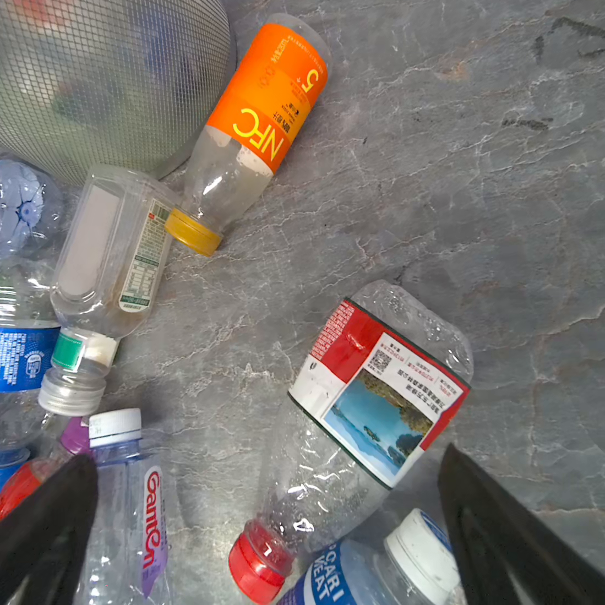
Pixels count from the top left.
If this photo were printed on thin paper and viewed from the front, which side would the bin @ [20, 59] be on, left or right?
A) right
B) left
B
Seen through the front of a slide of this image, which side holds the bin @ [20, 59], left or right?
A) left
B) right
A
